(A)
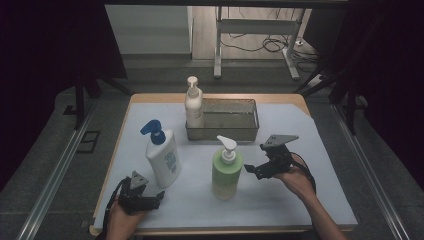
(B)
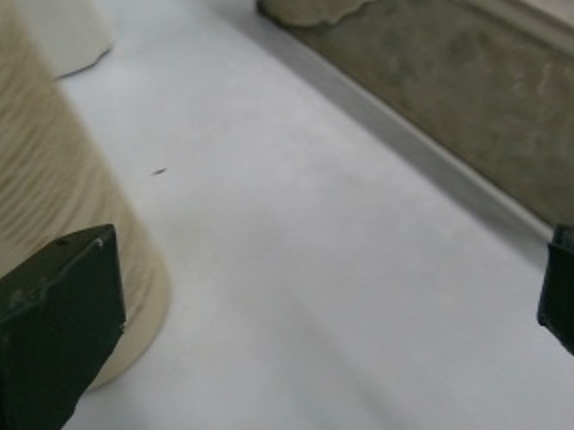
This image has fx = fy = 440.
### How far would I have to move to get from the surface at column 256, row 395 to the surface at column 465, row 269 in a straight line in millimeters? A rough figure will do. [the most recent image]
roughly 105 millimetres

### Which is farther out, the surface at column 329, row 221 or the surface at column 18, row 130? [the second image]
The surface at column 329, row 221 lies farther out.

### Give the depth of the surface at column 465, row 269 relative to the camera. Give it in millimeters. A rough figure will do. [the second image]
It's 193 millimetres away.

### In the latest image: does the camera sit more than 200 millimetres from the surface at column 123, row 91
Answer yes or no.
yes

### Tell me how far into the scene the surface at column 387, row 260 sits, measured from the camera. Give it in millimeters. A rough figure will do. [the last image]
About 196 millimetres from the camera.

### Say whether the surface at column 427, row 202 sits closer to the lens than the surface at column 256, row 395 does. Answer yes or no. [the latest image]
no

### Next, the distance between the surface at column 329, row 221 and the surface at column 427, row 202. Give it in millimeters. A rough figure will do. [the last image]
Just about 49 millimetres.

